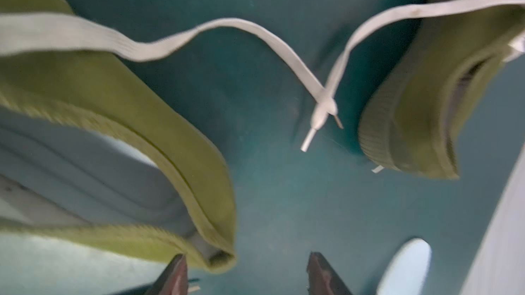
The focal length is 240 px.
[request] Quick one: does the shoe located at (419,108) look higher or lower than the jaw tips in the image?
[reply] higher
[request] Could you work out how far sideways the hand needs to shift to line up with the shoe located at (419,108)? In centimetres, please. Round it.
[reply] right by 14
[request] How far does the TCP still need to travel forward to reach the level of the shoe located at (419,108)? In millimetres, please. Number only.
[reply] 117
